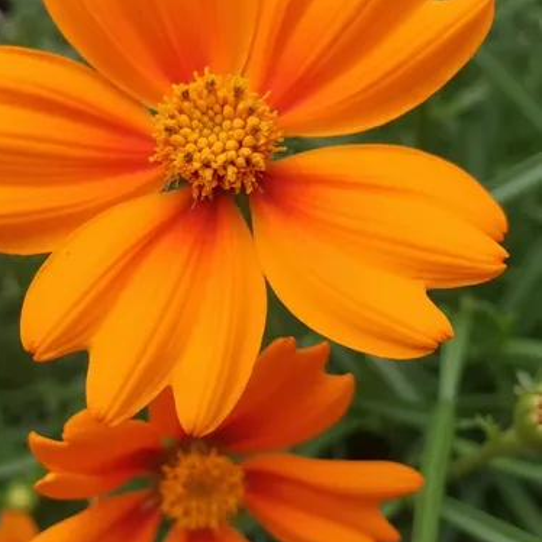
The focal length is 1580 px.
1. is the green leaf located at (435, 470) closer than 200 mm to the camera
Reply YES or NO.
YES
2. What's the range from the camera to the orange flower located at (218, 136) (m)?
0.147 m
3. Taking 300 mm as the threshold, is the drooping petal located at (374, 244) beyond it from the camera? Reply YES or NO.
NO
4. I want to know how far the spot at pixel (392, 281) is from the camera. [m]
0.136 m
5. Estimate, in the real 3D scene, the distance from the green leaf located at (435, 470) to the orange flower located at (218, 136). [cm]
4.2 cm
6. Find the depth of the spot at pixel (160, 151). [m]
0.149 m
